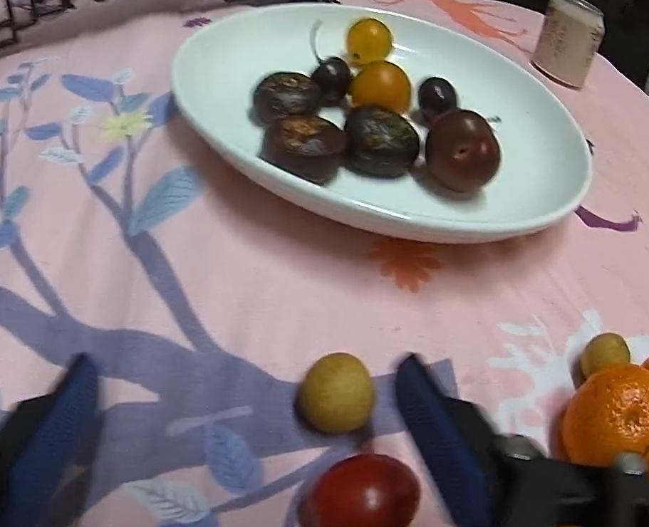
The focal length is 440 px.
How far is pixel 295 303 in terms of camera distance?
0.553 feet

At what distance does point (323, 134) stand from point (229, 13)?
0.825 feet

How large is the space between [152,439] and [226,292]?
6.3cm

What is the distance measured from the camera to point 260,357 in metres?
0.152

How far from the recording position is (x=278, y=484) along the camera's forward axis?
0.408ft

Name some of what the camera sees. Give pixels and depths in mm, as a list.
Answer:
- pink drink can (567, 39): 348 mm
- purple plum (461, 149): 194 mm
- red fruit (362, 501): 105 mm
- tan round fruit (336, 392): 129 mm
- white plate (387, 223): 160 mm

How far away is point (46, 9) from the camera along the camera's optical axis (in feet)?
0.852

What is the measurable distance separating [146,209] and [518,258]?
18.0cm

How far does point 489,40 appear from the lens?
1.371 ft

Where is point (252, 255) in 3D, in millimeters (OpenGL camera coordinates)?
(-30, 3, -179)

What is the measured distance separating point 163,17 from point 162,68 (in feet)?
0.364

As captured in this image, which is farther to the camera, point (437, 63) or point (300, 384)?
point (437, 63)

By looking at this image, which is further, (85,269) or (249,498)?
(85,269)

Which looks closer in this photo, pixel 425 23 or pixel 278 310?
pixel 278 310

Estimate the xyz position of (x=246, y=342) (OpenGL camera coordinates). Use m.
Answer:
(-0.028, -0.029, -0.154)

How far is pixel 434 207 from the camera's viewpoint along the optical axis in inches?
8.20

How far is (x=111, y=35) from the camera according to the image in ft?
0.994

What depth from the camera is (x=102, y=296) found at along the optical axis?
0.154m
